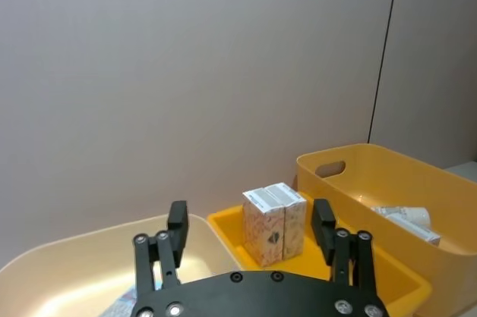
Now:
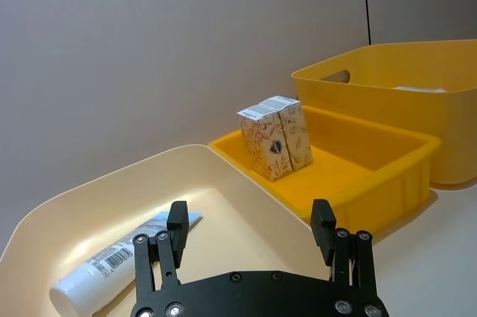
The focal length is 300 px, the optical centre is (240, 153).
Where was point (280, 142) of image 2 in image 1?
[279, 234]
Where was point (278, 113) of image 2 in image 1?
[284, 208]
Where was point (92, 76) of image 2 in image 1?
[109, 128]
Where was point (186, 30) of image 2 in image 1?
[212, 102]
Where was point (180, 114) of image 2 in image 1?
[184, 177]
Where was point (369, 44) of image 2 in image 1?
[368, 141]
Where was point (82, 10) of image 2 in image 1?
[118, 65]
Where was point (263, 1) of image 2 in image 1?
[289, 89]
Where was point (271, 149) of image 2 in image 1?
[269, 239]
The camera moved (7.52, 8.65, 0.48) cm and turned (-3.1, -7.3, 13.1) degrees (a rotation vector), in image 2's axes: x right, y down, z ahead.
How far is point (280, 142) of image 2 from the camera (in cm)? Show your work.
In image 1: (279, 234)
Lens distortion: small
With the camera's turn undone = (279, 234) rotated by (3.1, 7.3, -13.1) degrees = (334, 204)
Parallax in y = 204 − 142 = 62 px
Pixels from centre = 204 − 153 = 51 px
Depth = (focal length × move down − pixels from centre × move ahead) / parallax = (300 × 8.65 − 51 × 0.48) / 62 = (2595 − 24.48) / 62 = 2570.52 / 62 = 41.5 cm
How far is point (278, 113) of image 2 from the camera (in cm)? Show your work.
In image 1: (284, 208)
Lens distortion: small
With the camera's turn undone = (284, 208) rotated by (3.1, 7.3, -13.1) degrees = (333, 177)
Parallax in y = 177 − 113 = 64 px
Pixels from centre = 177 − 153 = 24 px
Depth = (focal length × move down − pixels from centre × move ahead) / parallax = (300 × 8.65 − 24 × 0.48) / 64 = (2595 − 11.52) / 64 = 2583.48 / 64 = 40.4 cm
